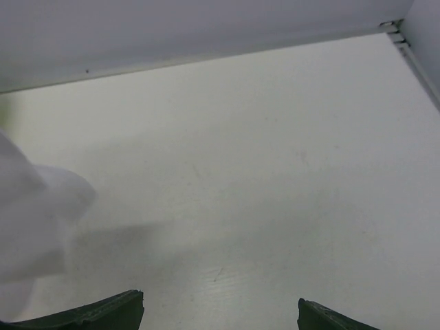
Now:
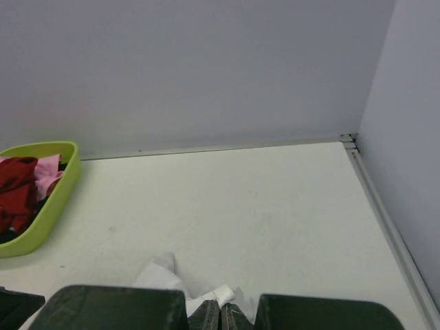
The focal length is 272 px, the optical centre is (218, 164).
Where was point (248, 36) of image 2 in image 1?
out of view
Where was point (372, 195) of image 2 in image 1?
out of view
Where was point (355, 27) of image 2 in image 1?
out of view
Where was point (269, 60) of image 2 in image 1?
out of view
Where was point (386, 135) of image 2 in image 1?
out of view
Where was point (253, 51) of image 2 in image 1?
out of view
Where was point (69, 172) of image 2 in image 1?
out of view
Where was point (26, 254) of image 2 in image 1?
out of view
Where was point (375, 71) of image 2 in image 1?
out of view
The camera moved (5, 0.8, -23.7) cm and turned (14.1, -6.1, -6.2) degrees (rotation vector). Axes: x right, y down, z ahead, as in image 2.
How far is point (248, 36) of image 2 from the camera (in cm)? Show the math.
In image 1: out of view, so can't triangulate
Estimated depth ≈ 56.7 cm
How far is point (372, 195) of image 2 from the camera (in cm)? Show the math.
In image 1: out of view, so can't triangulate
Estimated depth ≈ 58.8 cm
